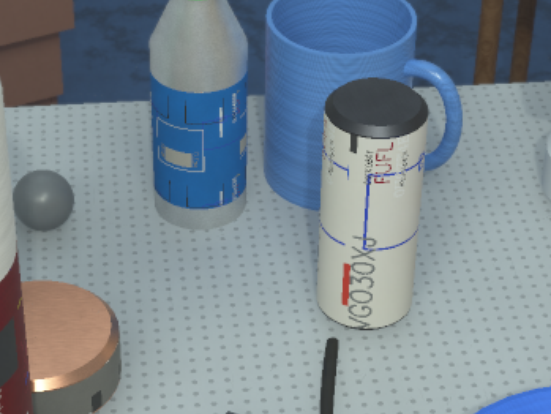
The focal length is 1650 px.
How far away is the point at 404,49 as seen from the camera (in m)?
0.934

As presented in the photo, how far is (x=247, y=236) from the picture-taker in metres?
0.961

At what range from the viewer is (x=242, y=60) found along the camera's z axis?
914 millimetres

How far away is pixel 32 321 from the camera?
844mm
